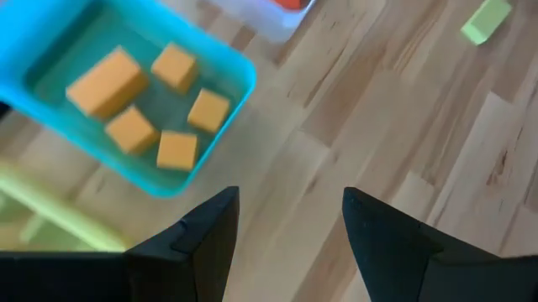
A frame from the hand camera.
Horizontally in the frame, is the orange block at (131, 131) to the right or left of the hand?
Answer:
Left
Toward which side of the frame must the green block at (479, 28) be moved to get to the teal bin at (62, 33)? Say left or right.
Answer:
Left
On the screen, to get to the teal bin at (62, 33), which vertical direction does the orange block at (131, 131) need to take?
Answer:
Up
On the screen, to get to the orange block at (131, 131), which vertical direction does the green block at (479, 28) need to take?
Answer:
Down
